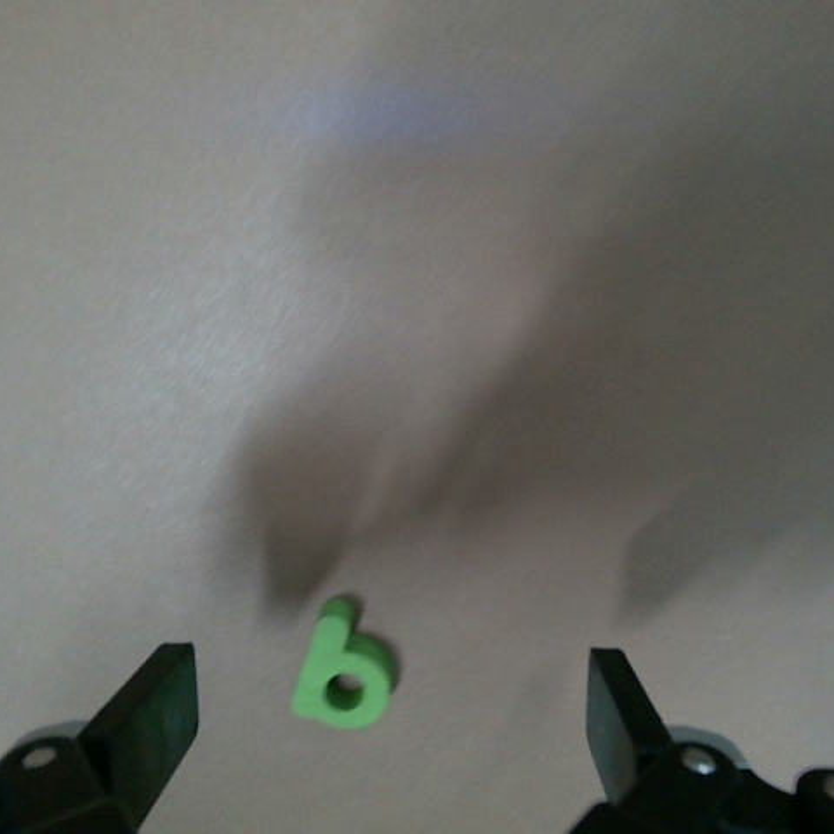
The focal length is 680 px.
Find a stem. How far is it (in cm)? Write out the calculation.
Pixel: (343, 671)
Edge pixels: (308, 651), (397, 680)
Span in pixels = √((397 − 308)² + (680 − 651)²) = 94 px
True span ≈ 2.5 cm
Depth = focal length × true span / span in pixels = 680 × 2.5 / 94 = 18.1 cm
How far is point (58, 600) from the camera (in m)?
0.180
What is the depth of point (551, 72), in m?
0.141
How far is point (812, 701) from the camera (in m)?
0.181
